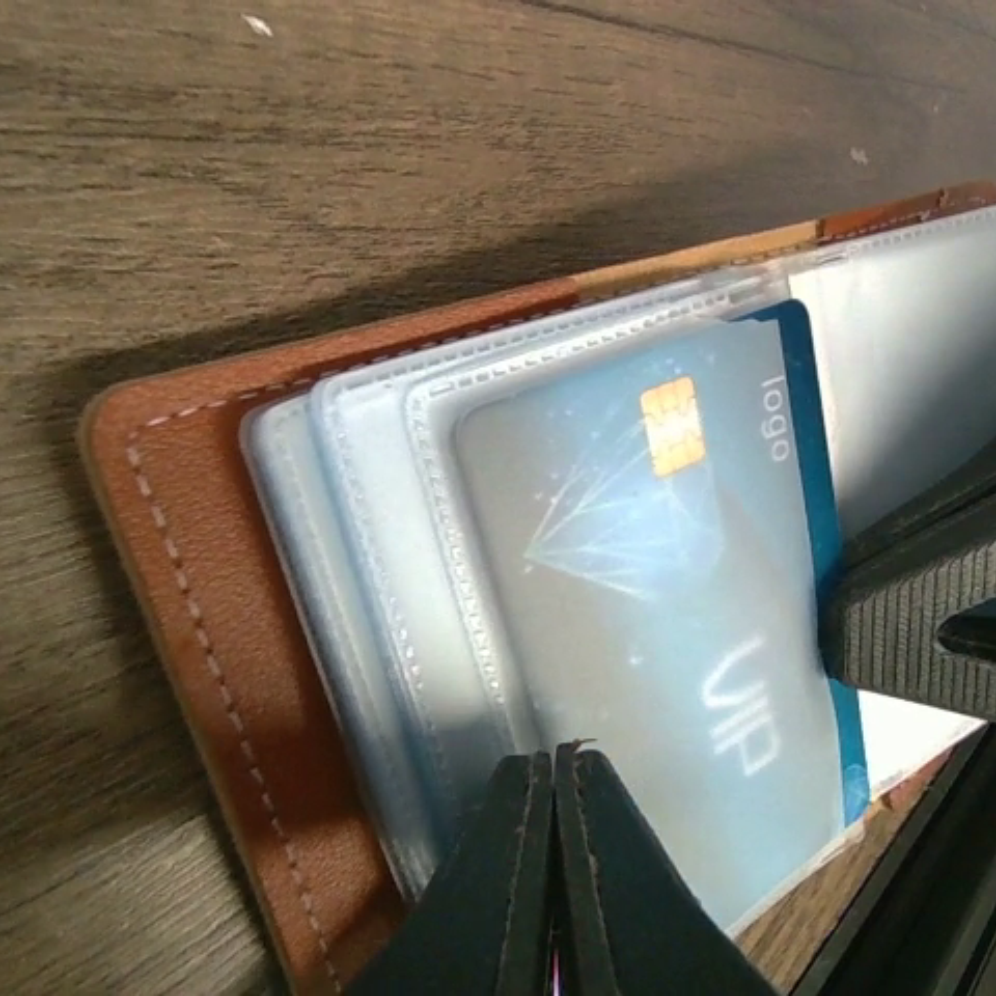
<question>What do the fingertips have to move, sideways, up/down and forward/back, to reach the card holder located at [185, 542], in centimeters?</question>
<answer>left by 3.4, up by 3.7, back by 0.6</answer>
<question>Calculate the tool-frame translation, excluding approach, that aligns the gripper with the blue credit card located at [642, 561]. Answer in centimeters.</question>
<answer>right by 1.1, up by 2.2</answer>
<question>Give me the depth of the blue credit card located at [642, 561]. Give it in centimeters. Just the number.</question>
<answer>10.2</answer>
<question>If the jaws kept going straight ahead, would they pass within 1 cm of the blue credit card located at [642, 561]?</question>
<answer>no</answer>
